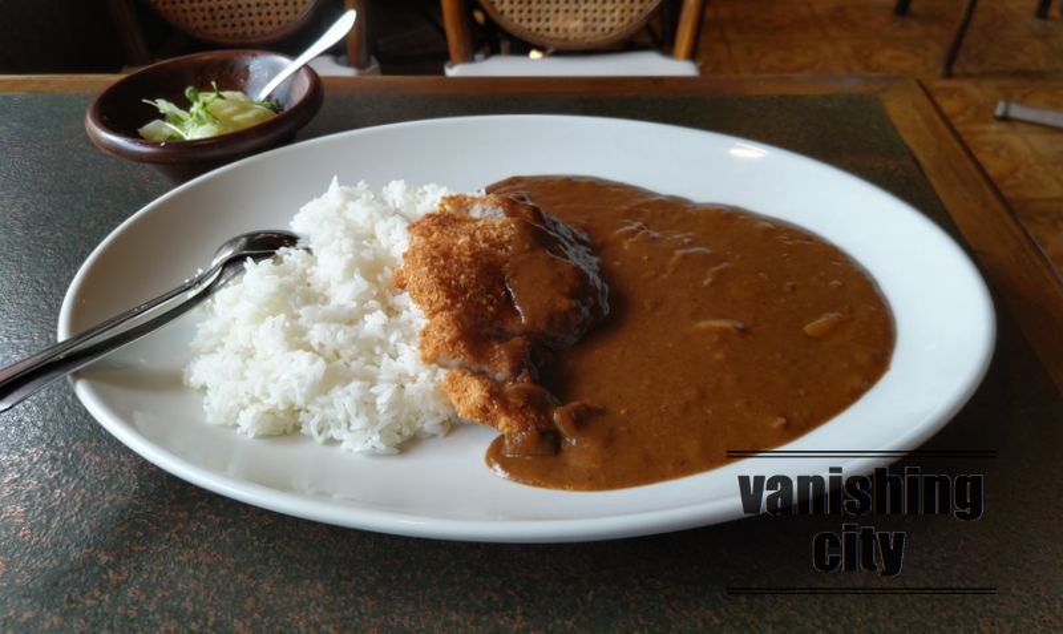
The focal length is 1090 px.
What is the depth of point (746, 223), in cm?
45.7
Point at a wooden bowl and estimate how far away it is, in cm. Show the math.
Position in the image: (199, 75)
Opposite edges: (85, 128), (319, 91)
Size in pixels = √((319 − 85)² + (128 − 91)²) = 237 px
Actual size ≈ 11.0 cm
Depth = focal length × actual size / size in pixels = 1090 × 11.0 / 237 = 50.6 cm
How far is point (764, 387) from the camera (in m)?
0.371
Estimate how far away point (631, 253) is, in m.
0.440
